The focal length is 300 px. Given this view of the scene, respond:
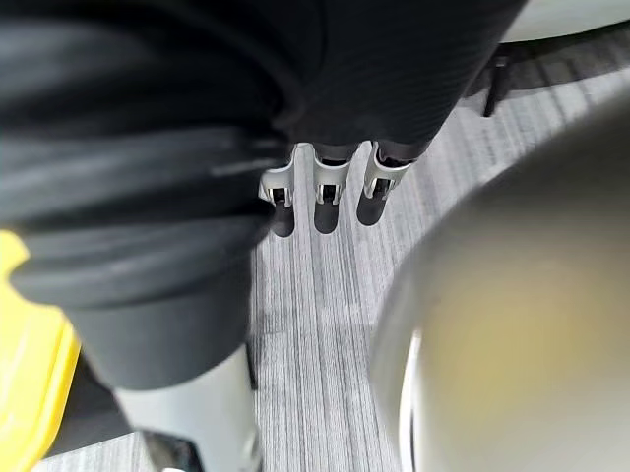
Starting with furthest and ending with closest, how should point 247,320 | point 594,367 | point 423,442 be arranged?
point 423,442 > point 594,367 > point 247,320

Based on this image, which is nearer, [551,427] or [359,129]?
[359,129]

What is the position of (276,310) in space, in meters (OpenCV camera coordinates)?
(-0.066, 0.136, 0.652)

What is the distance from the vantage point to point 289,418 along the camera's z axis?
1.880 ft

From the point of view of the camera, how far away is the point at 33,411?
0.27m

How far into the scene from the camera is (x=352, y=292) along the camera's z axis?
60.2 centimetres

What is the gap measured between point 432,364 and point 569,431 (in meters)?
0.06

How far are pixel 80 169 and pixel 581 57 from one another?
0.86m

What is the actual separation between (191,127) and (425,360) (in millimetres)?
162

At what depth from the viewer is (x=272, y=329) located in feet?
2.10

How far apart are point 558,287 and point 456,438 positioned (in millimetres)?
83

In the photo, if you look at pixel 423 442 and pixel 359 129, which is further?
pixel 423 442

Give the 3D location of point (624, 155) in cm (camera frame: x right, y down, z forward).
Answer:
(14.1, -4.1, 12.9)

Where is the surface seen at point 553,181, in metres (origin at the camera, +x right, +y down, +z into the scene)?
(0.119, -0.032, 0.143)

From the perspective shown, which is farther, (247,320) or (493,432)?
(493,432)

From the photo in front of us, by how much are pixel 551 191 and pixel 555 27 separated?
0.47m

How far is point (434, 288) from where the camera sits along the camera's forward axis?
16.4 centimetres

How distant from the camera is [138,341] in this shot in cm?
5.0

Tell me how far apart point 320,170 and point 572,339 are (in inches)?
4.87

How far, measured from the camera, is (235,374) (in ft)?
0.21

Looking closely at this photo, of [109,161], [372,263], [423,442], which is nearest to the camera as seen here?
[109,161]

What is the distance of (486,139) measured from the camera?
0.60 meters

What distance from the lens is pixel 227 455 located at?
2.51 inches
